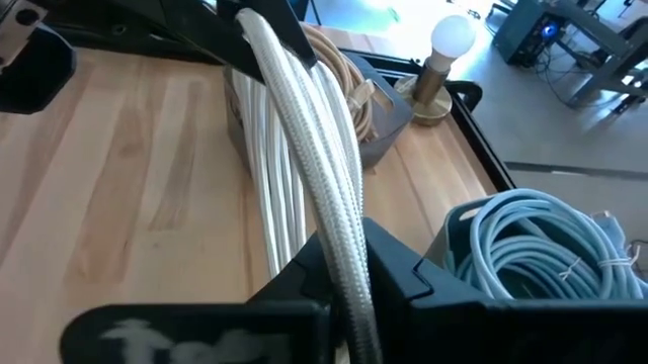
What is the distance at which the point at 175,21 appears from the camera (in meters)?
0.10

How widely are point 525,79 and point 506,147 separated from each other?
3.906 feet

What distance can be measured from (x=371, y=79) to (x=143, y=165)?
0.28m

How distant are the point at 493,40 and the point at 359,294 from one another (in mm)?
3975

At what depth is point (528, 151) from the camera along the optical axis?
7.340ft

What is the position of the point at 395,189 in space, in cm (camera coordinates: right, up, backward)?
(9.1, -1.2, -41.8)

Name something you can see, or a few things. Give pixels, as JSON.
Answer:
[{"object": "beige-tan cable coils", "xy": [344, 75]}]

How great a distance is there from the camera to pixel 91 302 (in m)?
0.25

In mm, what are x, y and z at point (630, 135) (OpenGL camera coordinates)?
(2588, 373, -2751)

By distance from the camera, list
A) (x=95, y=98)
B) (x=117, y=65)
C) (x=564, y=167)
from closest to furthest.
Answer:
1. (x=95, y=98)
2. (x=117, y=65)
3. (x=564, y=167)

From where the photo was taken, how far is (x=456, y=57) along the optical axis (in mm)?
445

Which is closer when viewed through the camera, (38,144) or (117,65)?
(38,144)

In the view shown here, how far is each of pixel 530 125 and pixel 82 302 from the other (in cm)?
285.3

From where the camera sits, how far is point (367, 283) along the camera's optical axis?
64 mm

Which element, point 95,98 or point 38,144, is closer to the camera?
point 38,144

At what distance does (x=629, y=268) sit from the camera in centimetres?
28.7

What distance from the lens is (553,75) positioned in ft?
10.32

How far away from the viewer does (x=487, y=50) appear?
3.18 metres
